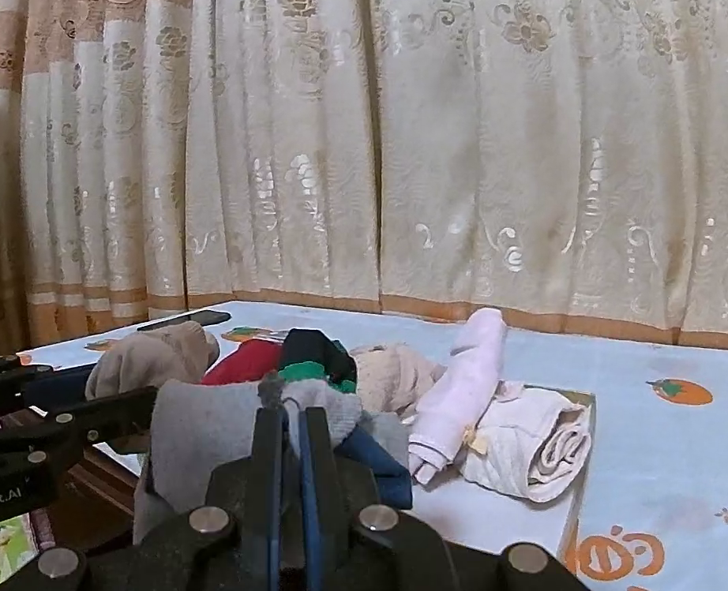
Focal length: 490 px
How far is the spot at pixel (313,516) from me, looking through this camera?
8.0 centimetres or so.
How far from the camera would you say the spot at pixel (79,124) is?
105.3 centimetres from the camera.
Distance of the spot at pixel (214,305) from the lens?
94.1 centimetres.
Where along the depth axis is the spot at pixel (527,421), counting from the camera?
It's about 29.6 centimetres away.
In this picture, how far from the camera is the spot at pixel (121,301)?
About 104.9 centimetres from the camera.
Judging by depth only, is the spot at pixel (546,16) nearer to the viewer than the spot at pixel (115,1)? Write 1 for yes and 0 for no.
1
